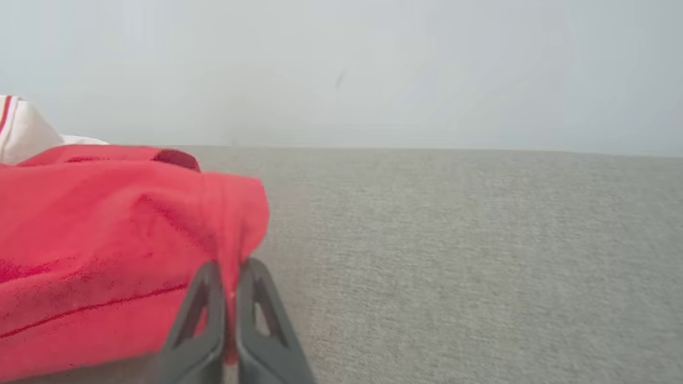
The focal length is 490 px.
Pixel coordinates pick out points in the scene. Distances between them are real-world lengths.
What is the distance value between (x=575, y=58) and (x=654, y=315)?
31.3 centimetres

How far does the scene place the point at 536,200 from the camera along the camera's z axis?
280 millimetres

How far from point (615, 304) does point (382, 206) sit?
0.118m

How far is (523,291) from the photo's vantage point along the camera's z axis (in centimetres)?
21.3

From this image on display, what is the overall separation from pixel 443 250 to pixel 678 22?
1.079ft

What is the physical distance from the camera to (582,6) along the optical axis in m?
0.444

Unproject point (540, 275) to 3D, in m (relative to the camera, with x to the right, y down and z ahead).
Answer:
(0.084, 0.036, 0.222)

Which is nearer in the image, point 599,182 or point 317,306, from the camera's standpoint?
point 317,306

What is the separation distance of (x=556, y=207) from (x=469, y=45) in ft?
0.781

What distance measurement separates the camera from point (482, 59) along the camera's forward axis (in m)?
0.472

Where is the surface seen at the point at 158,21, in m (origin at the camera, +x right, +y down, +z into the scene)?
(-0.185, -0.175, 0.496)

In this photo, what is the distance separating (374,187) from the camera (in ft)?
0.988

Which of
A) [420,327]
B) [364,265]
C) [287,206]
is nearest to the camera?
[420,327]

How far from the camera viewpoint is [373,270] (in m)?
0.228

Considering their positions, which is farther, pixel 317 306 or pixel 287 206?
pixel 287 206

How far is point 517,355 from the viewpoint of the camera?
0.184 meters

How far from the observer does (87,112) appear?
0.556 meters

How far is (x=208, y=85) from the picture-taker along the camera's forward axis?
51.9 centimetres

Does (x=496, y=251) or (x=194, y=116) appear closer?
(x=496, y=251)

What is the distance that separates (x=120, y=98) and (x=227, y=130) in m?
0.133

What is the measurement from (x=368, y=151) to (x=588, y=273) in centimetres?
17.6

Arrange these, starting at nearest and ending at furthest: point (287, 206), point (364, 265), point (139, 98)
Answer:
point (364, 265)
point (287, 206)
point (139, 98)

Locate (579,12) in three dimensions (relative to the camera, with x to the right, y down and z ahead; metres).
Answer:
(0.186, -0.141, 0.446)
